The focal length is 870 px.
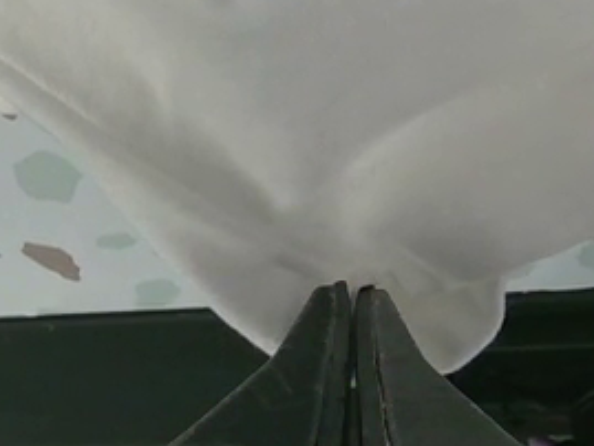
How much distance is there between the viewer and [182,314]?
267 mm

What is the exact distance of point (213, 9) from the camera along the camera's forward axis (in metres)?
0.155

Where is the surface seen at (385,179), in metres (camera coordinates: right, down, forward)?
(0.018, -0.009, 0.171)

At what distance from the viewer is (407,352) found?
109 millimetres

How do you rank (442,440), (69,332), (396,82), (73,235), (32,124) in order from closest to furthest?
(442,440) < (396,82) < (32,124) < (73,235) < (69,332)

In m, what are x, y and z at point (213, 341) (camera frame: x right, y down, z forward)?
(-0.026, 0.037, 0.277)

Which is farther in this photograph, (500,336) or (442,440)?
(500,336)

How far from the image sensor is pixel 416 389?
96 mm

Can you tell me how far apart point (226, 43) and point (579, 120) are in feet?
0.222

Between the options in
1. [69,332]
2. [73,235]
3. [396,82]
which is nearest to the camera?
[396,82]

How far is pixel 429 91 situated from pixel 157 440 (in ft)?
0.754

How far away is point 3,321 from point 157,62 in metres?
0.146

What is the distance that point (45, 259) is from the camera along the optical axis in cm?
24.9

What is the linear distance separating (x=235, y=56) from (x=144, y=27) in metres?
0.017

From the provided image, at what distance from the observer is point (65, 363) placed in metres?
0.298

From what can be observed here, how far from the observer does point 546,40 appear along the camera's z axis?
0.497ft

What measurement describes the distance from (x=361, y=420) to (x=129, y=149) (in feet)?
0.352

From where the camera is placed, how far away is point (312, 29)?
154 millimetres

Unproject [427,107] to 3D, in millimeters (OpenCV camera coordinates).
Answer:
(25, -22, 165)

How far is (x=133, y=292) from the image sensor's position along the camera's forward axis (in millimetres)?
260

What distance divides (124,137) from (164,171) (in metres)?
0.011

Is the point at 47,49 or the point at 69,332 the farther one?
the point at 69,332

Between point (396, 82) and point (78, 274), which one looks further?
point (78, 274)
